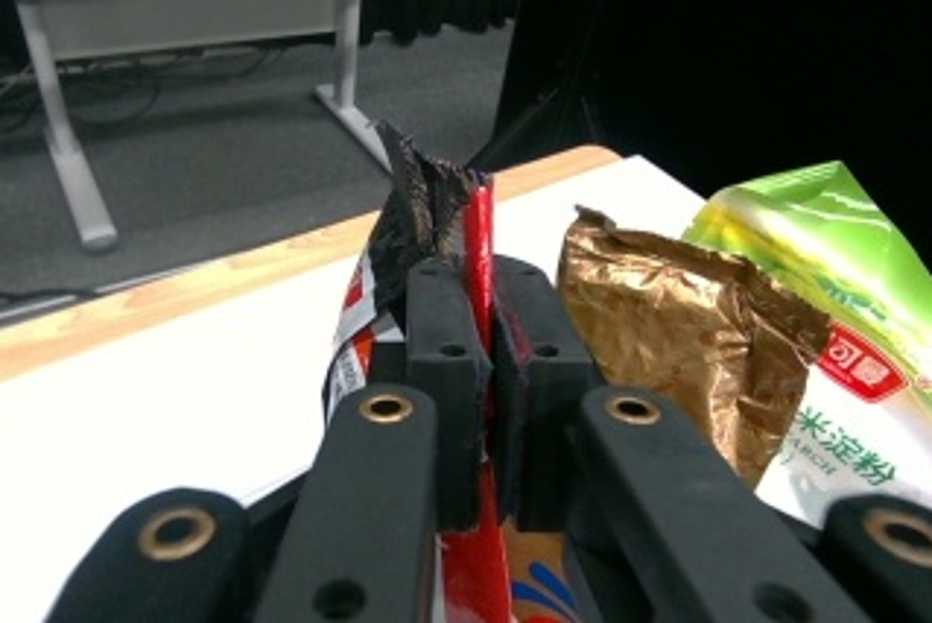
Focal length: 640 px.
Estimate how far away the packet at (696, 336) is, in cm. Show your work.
Real span ~ 8.5 cm
Endpoints: (565, 245), (795, 405)
Apparent span = sqrt((795 - 565)**2 + (405 - 245)**2) = 280 px
Distance = focal length * real span / apparent span = 640 * 8.5 / 280 = 19.4 cm
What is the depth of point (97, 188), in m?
1.48
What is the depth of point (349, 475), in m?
0.06
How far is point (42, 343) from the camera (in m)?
0.38
